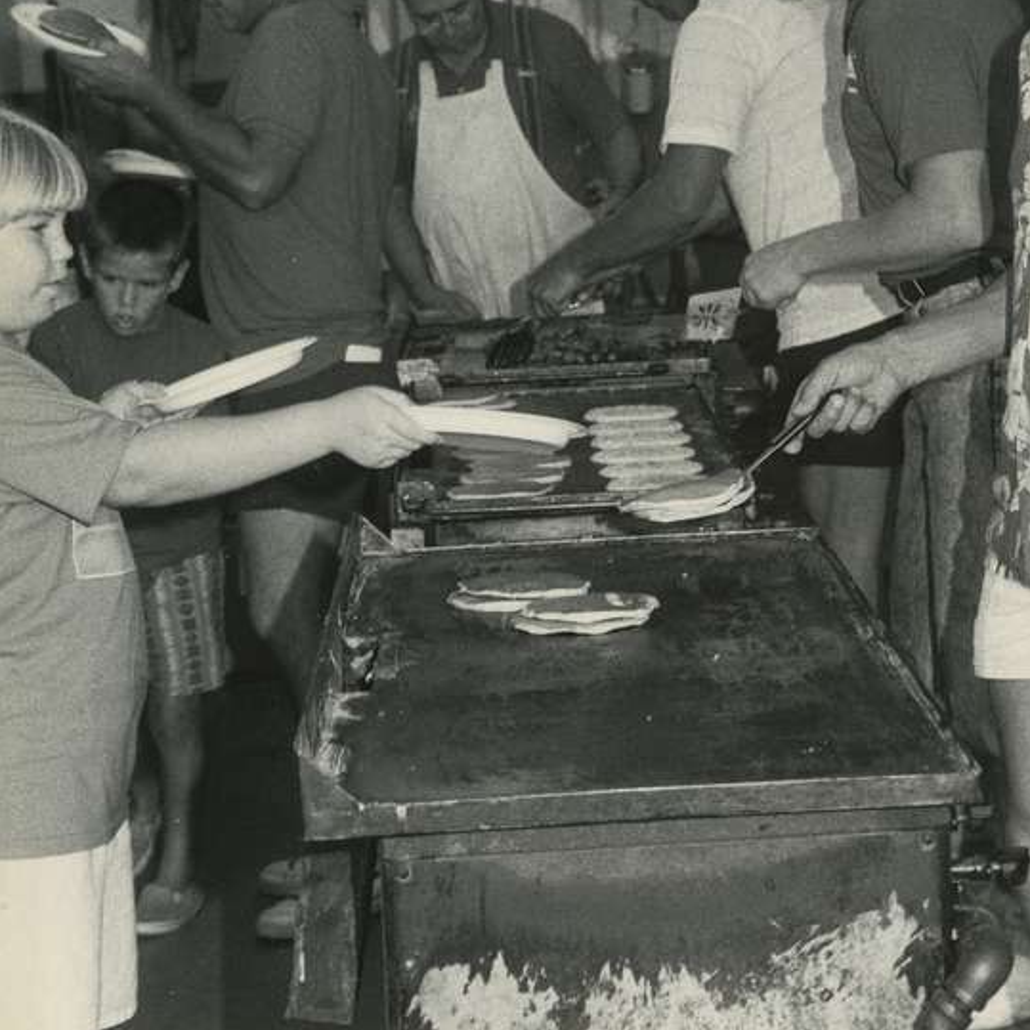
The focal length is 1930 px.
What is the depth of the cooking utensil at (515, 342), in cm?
388.9
